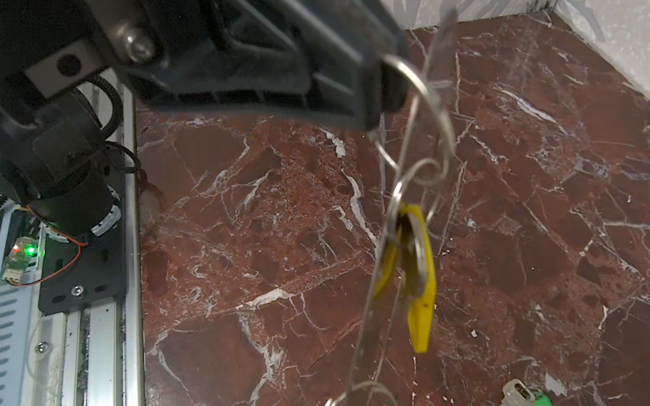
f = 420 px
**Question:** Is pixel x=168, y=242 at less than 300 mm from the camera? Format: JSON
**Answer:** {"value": false}

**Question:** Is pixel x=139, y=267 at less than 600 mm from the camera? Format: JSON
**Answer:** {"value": true}

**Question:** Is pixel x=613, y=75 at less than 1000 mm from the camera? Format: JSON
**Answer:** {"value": true}

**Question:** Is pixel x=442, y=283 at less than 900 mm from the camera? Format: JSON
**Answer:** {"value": true}

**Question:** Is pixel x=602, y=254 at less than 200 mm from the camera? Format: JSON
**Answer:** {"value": false}

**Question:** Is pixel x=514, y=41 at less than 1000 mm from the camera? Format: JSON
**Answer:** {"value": true}

